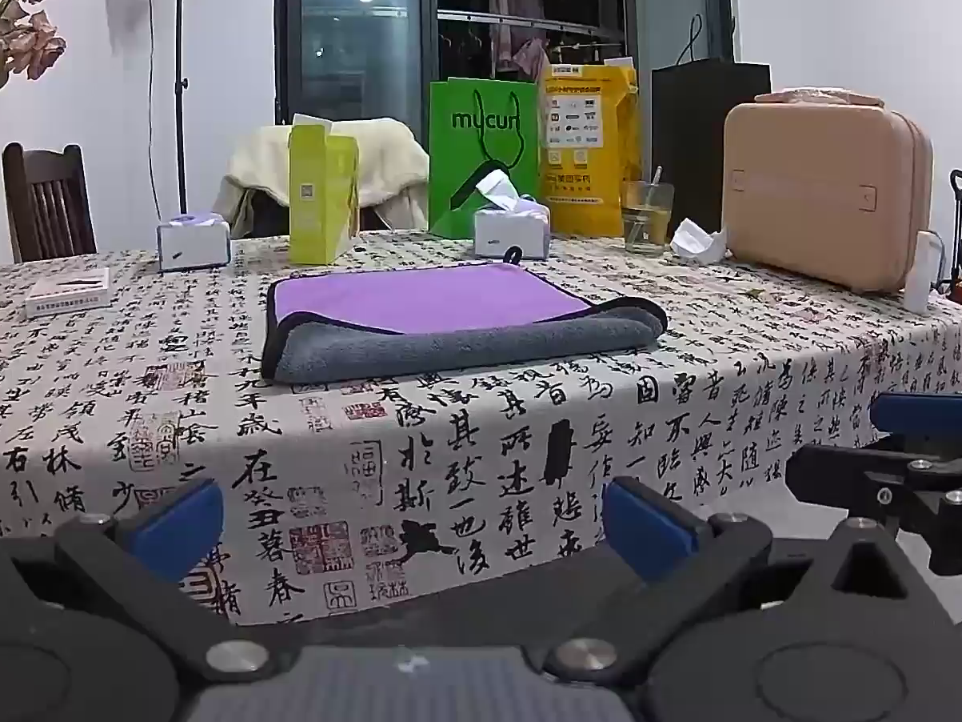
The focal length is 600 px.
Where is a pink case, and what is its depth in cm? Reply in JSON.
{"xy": [828, 190], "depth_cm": 61.2}
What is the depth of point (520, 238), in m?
0.787
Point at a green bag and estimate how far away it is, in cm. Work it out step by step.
Pixel: (481, 121)
Opposite edges: (429, 158), (538, 158)
Size in pixels = 538 - 429 = 109 px
Actual size ≈ 18.8 cm
Depth = focal length * actual size / size in pixels = 600 * 18.8 / 109 = 103.5 cm
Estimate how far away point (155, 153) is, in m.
1.911
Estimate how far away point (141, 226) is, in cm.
195.0
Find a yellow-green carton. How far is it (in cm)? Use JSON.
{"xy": [321, 157], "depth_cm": 73.0}
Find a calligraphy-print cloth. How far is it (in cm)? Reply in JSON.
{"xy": [370, 493], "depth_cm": 33.3}
